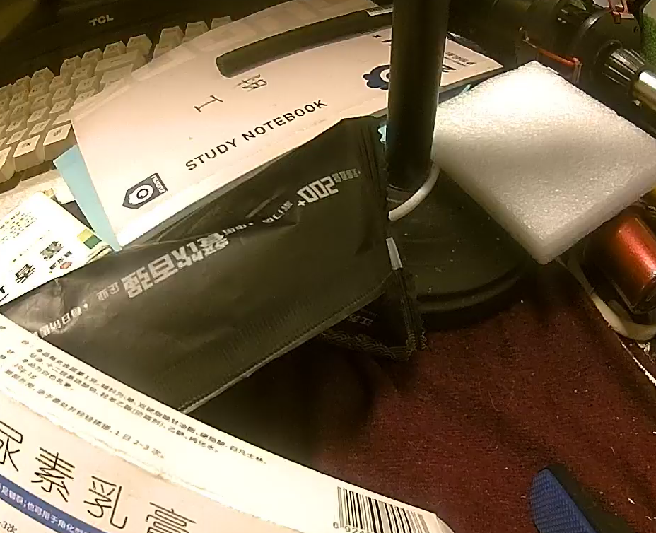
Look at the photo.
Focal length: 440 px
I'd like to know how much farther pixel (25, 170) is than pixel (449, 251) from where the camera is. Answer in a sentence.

The depth of pixel (25, 170) exceeds that of pixel (449, 251) by 7.7 cm.

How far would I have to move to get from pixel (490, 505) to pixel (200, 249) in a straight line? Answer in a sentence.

The real-world distance between pixel (490, 505) and pixel (200, 249) is approximately 9.6 cm.

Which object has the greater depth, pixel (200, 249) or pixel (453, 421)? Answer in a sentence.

In this photo, of pixel (200, 249) and pixel (453, 421), the more distant one is pixel (453, 421).

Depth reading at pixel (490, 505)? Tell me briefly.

Pixel (490, 505) appears at a camera distance of 9.5 cm.

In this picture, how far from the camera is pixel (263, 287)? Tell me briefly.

The scene depth at pixel (263, 287) is 9.4 cm.

